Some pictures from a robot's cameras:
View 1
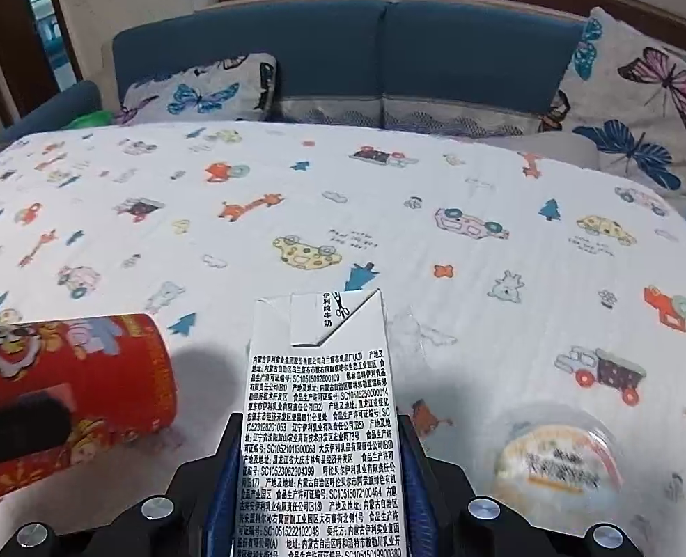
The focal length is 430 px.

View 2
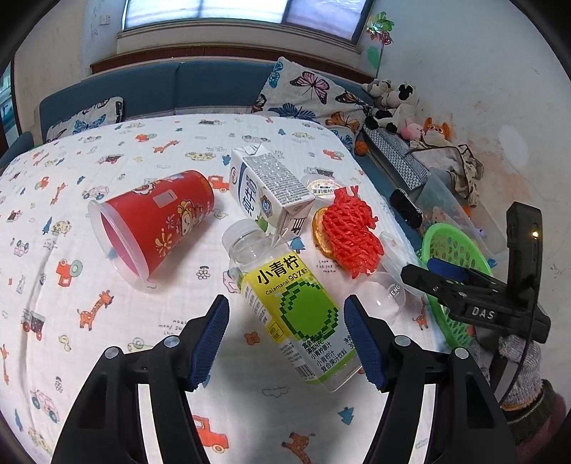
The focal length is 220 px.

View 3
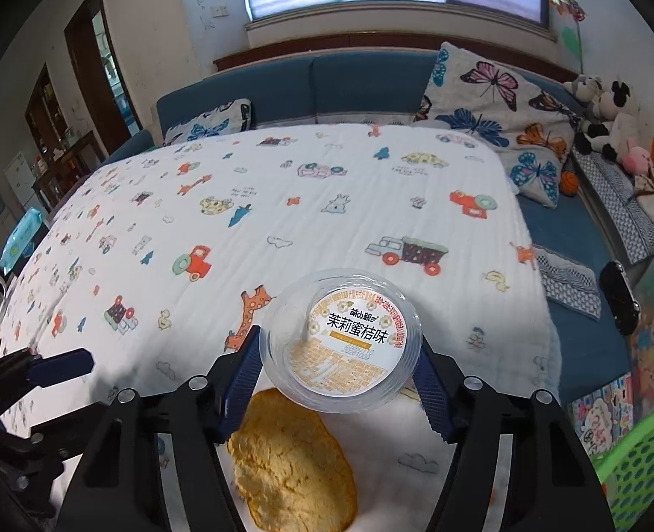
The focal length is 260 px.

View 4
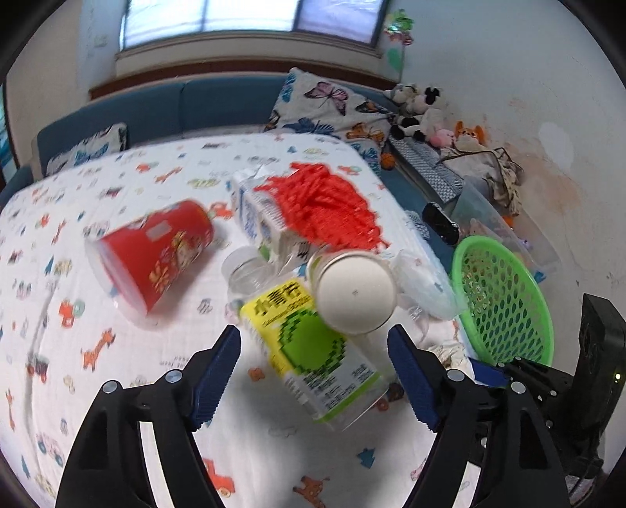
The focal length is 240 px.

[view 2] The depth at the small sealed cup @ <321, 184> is 33.0cm.
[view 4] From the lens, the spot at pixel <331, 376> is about 14.4cm away.
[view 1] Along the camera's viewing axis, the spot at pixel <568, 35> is 78.7cm out.
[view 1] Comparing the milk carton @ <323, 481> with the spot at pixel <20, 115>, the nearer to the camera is the milk carton @ <323, 481>.
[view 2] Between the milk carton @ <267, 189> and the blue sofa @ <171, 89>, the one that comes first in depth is the milk carton.
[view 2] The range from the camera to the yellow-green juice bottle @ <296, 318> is 15.3cm.
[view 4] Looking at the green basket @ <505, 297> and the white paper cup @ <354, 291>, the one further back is the green basket.
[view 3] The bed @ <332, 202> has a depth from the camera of 22.6cm.
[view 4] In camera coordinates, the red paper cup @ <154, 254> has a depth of 15.7cm.
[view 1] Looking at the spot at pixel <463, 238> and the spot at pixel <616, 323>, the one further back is the spot at pixel <463, 238>.
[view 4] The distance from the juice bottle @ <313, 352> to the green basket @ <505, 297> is 44.6cm.
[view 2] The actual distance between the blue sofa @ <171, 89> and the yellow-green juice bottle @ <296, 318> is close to 123.0cm.
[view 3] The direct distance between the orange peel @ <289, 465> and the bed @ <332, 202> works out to 20.0cm.
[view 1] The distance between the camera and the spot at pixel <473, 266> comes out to 26.1cm.
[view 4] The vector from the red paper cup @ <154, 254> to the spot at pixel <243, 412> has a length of 13.9cm.
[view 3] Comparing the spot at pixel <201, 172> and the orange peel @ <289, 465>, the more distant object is the spot at pixel <201, 172>.
